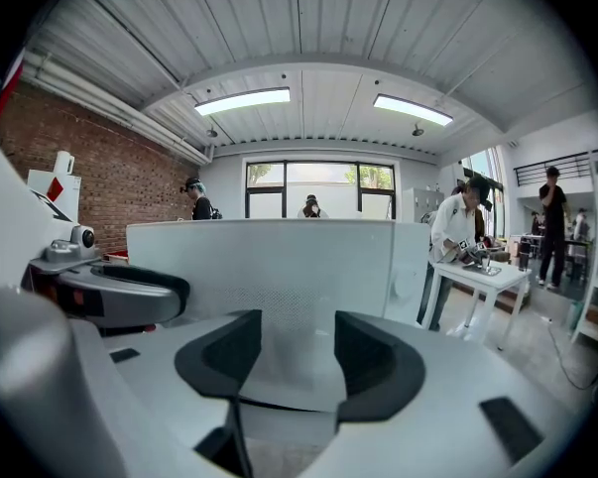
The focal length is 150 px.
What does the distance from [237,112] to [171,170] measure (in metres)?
1.658

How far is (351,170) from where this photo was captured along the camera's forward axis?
3.128m

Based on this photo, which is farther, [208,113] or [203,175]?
[203,175]

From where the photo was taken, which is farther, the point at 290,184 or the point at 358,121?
the point at 290,184

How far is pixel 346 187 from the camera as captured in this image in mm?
3171

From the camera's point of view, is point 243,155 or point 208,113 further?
point 243,155

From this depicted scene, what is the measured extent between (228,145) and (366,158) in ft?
10.091

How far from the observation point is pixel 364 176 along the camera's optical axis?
3126mm

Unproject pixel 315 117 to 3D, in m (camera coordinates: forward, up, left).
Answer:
(2.080, 2.005, -0.286)

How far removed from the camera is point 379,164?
306.3cm

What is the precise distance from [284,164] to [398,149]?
2590mm

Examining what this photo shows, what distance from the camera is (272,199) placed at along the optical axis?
3295 millimetres

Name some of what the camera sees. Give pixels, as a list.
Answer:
- person (459, 235)
- ribbed ceiling (306, 36)
- bare brick wall (67, 145)

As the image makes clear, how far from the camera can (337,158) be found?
3009mm

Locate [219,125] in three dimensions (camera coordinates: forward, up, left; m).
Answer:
(2.145, 2.065, 1.426)

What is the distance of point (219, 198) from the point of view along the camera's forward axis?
316.3cm

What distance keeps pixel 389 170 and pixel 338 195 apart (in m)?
1.434

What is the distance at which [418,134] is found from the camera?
162.1cm
